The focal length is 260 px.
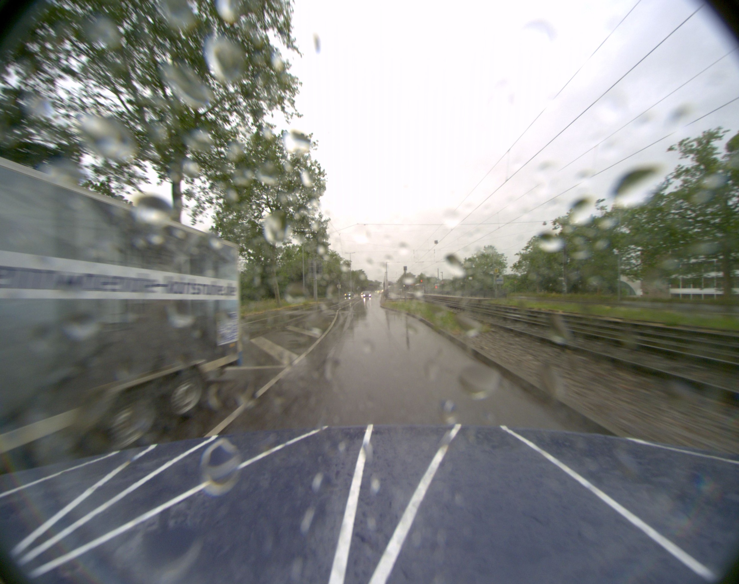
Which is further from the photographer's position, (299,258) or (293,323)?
(299,258)

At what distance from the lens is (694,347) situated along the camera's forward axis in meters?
5.99

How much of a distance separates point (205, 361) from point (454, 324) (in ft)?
26.4

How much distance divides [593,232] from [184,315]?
141 feet

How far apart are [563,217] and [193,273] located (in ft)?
140

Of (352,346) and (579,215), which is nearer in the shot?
(352,346)

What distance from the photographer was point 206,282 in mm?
4088

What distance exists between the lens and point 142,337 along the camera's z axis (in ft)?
9.84

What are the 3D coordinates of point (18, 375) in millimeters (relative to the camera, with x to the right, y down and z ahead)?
(-2697, 619, 1989)

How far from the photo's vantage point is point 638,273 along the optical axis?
1342 inches

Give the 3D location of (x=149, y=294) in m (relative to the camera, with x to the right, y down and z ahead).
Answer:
(-2.66, 0.00, 3.11)

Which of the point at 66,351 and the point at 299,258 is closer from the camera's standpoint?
the point at 66,351

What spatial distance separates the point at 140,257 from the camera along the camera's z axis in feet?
9.88

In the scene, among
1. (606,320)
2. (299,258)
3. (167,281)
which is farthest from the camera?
(299,258)

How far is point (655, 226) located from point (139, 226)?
3306 centimetres

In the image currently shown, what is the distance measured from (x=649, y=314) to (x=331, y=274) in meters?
71.8

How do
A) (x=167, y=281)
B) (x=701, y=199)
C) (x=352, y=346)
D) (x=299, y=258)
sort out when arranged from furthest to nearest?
(x=299, y=258), (x=701, y=199), (x=352, y=346), (x=167, y=281)

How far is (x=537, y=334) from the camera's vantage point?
8785 millimetres

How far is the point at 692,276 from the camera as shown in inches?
934

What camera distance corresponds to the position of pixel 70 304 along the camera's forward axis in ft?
7.67

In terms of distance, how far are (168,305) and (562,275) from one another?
186 feet

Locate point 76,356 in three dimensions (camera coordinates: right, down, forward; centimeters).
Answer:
(-268, 56, 236)

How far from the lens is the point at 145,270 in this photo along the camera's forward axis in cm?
307
